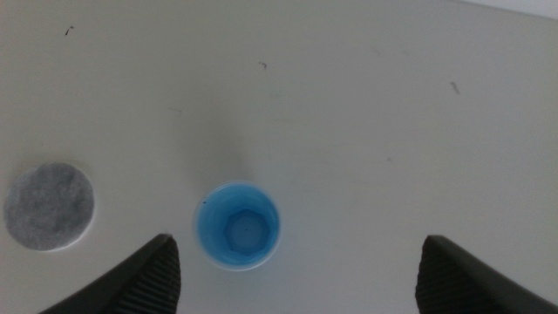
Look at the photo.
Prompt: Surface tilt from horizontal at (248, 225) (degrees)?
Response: 5 deg

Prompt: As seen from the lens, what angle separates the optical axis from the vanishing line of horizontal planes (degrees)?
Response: 76 deg

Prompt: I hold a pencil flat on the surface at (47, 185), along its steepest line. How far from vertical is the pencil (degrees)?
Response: 84 deg

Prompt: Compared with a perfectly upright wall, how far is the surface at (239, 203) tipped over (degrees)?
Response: 21 deg

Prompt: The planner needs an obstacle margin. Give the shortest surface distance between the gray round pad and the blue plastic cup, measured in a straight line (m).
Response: 0.115 metres

